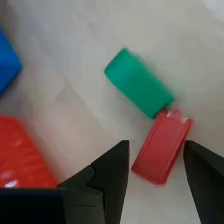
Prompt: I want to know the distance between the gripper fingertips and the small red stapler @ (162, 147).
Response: approximately 8 millimetres

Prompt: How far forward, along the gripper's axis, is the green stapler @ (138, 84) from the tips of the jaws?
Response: approximately 5 millimetres

